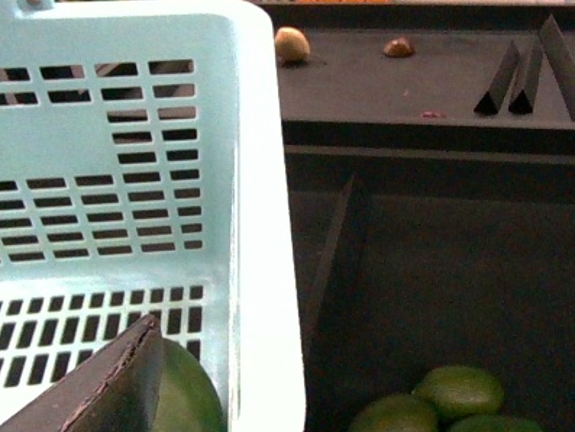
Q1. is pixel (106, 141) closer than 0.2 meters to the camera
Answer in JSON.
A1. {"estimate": false}

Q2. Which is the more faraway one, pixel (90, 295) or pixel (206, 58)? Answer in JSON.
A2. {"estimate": "pixel (90, 295)"}

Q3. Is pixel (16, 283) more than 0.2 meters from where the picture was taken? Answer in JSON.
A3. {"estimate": true}

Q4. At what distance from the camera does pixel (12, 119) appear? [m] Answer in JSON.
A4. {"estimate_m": 0.365}

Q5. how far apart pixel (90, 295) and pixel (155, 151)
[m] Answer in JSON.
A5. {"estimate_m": 0.124}

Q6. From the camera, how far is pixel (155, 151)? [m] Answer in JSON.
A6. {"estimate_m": 0.383}

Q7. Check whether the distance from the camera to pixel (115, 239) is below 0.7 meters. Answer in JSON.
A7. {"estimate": true}

